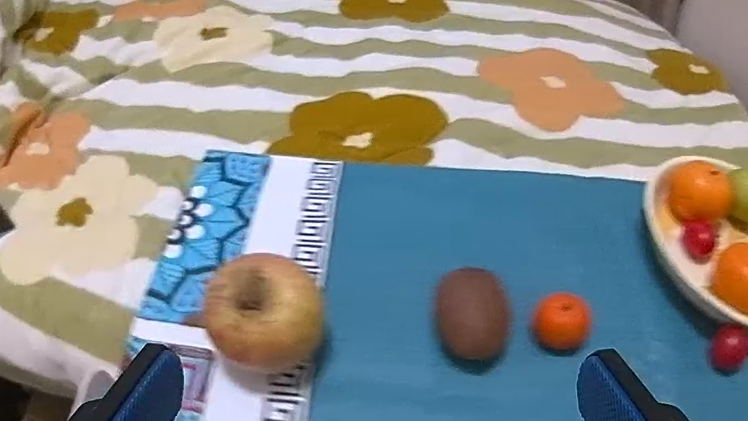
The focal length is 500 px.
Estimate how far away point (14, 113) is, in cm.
73.1
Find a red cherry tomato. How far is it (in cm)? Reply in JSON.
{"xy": [733, 349], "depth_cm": 27.5}
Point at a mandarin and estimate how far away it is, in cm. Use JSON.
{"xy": [560, 321], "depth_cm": 29.2}
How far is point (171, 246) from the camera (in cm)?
35.6
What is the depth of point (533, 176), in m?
0.433
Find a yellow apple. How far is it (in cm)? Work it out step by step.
Location: (264, 311)
Edges: (255, 372), (272, 254)
Apparent span = √((272 - 255)² + (372 - 254)²) = 119 px
Physical span ≈ 6.7 cm
Depth = focal length × physical span / apparent span = 500 × 6.7 / 119 = 28.2 cm
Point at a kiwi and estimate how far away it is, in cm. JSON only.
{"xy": [472, 313], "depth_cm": 28.9}
